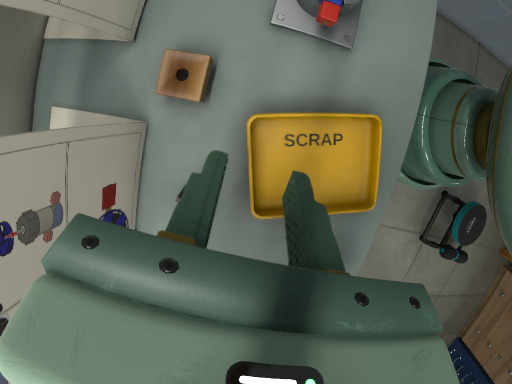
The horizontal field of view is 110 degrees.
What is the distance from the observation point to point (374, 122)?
0.758 ft

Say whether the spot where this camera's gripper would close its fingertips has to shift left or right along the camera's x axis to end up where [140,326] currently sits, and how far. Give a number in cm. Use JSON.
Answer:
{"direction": "left", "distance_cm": 2.2}

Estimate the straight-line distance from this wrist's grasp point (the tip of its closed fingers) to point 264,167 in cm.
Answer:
9.7

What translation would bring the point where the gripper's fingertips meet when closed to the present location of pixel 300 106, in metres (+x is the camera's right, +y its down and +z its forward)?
(0.041, -0.070, 0.083)

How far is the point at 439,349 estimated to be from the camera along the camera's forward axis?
5.1 centimetres

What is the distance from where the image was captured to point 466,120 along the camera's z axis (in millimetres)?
320

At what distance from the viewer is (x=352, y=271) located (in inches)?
11.73

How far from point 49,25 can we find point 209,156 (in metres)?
0.26

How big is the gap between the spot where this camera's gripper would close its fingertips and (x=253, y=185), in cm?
9.7

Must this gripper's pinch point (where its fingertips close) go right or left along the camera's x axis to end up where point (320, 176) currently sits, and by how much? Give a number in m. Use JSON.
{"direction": "right", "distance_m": 0.063}

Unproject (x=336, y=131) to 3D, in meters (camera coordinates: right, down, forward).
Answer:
(0.076, -0.057, 0.240)

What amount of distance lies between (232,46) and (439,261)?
1.62 metres

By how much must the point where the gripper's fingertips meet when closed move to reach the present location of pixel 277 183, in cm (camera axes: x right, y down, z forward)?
(2.0, 0.1, 10.2)

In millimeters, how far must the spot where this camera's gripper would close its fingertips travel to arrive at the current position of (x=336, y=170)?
128

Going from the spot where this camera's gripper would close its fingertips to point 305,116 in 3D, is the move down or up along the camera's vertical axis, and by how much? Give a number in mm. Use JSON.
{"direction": "up", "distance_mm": 55}

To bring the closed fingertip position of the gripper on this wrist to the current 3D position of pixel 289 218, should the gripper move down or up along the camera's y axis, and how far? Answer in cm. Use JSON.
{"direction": "down", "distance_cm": 2.2}

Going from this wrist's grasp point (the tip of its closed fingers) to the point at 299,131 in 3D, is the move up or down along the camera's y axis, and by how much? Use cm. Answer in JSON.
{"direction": "up", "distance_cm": 4.7}

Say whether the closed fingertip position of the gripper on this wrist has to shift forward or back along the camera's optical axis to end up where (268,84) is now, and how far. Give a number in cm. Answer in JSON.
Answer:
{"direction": "forward", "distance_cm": 7.5}

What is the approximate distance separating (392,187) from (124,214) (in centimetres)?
28.0

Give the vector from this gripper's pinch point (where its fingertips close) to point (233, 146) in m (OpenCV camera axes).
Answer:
(-0.021, -0.033, 0.092)
